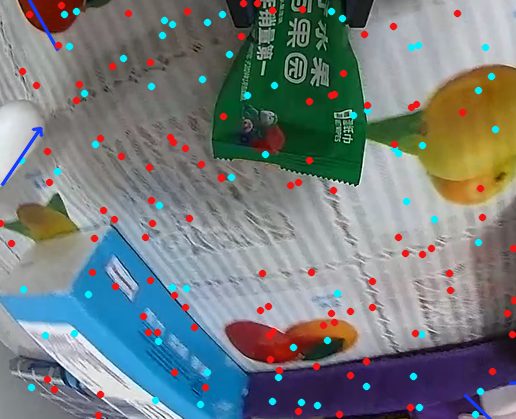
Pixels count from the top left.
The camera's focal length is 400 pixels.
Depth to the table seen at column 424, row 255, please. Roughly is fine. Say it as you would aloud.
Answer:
One hundred eighty-three millimetres
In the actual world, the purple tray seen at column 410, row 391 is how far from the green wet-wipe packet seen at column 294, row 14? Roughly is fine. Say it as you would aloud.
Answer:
Two hundred twenty-one millimetres
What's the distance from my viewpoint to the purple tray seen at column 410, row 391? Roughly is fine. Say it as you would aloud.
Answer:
Two hundred seventeen millimetres
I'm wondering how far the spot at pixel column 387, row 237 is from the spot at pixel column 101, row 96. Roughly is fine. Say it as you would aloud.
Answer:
One hundred forty-three millimetres
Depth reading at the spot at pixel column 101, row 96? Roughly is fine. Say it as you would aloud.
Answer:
One hundred sixty-one millimetres
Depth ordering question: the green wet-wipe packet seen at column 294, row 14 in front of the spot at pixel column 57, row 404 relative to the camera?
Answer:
Yes
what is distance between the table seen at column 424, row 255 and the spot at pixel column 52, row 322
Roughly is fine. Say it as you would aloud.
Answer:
One hundred ninety-three millimetres
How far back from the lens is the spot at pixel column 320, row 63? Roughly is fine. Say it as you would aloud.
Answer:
One hundred seventeen millimetres
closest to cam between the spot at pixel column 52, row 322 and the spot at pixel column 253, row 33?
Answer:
The spot at pixel column 253, row 33
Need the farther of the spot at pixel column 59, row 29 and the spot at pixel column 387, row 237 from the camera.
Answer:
The spot at pixel column 387, row 237
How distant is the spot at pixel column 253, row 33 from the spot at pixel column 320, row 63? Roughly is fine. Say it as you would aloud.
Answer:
Twenty-three millimetres
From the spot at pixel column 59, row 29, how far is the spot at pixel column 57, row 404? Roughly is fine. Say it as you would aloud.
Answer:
Four hundred ninety-seven millimetres
